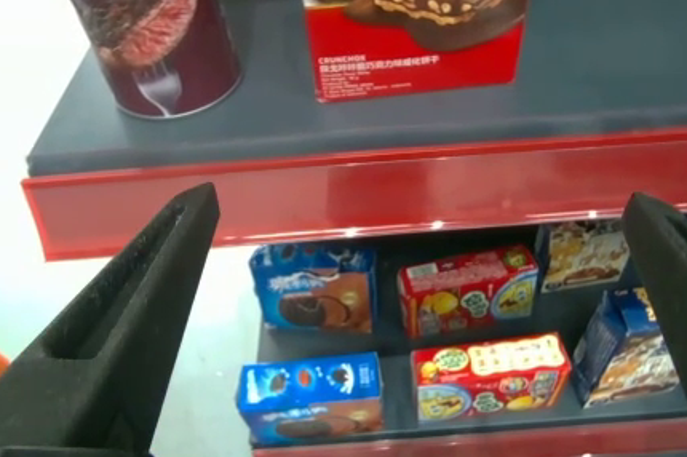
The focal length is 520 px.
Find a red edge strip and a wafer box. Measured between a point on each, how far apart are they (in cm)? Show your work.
Red edge strip: at (654, 437), depth ≈ 54.6 cm
Wafer box: at (416, 5), depth ≈ 22.0 cm
Difference across the image ≈ 41.4 cm
Depth difference = 54.6 − 22.0 = 32.6 cm
Distance = √(difference across the image² + depth difference²) = √(41.4² + 32.6²) = 52.7 cm
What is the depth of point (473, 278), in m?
0.563
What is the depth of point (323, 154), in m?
0.239
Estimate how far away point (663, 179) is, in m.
0.241
